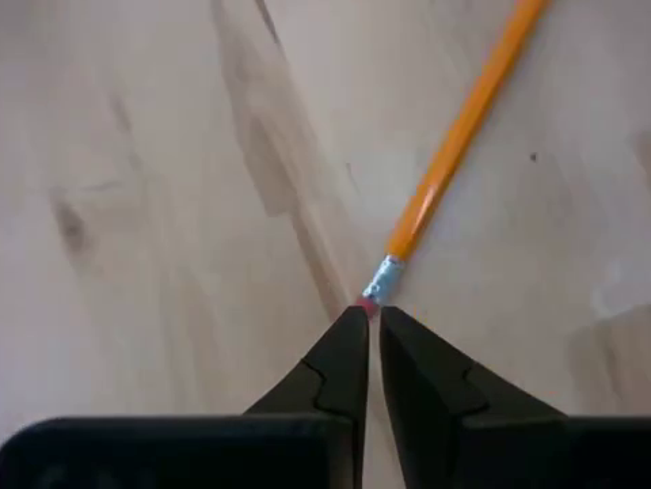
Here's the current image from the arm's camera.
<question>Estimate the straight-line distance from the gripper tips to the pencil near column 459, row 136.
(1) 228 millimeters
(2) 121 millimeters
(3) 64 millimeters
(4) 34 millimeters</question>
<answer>(3)</answer>
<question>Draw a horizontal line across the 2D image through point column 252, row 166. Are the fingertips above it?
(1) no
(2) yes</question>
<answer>(1)</answer>
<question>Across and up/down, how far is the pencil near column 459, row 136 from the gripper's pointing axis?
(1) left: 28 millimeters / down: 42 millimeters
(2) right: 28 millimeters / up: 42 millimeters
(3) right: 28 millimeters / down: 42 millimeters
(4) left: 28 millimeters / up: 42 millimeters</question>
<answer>(2)</answer>
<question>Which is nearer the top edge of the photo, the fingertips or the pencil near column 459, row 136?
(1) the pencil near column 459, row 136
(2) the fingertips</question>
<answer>(1)</answer>
